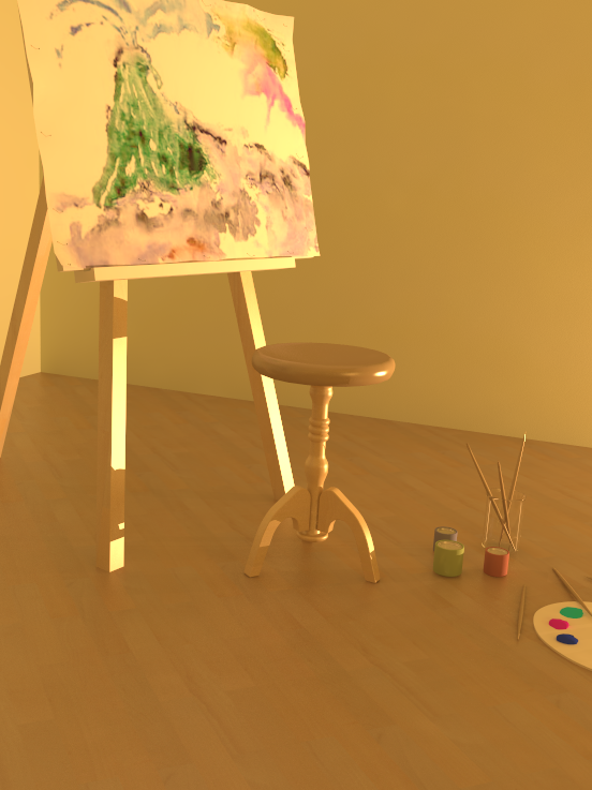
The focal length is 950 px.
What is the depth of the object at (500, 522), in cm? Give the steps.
Edges: (519, 493), (511, 551)
Real span ~ 16.1 cm
Apparent span = sqrt((519 - 511)**2 + (551 - 493)**2) = 59 px
Depth = focal length * real span / apparent span = 950 * 16.1 / 59 = 259.2 cm
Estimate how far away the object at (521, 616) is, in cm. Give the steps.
Edges: (524, 585), (517, 639)
Real span ~ 12.6 cm
Apparent span = sqrt((524 - 517)**2 + (639 - 585)**2) = 54 px
Depth = focal length * real span / apparent span = 950 * 12.6 / 54 = 221.7 cm
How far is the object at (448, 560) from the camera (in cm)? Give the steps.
Edges: (448, 540), (448, 577)
Real span ~ 9.4 cm
Apparent span = 577 - 540 = 37 px
Depth = focal length * real span / apparent span = 950 * 9.4 / 37 = 241.4 cm
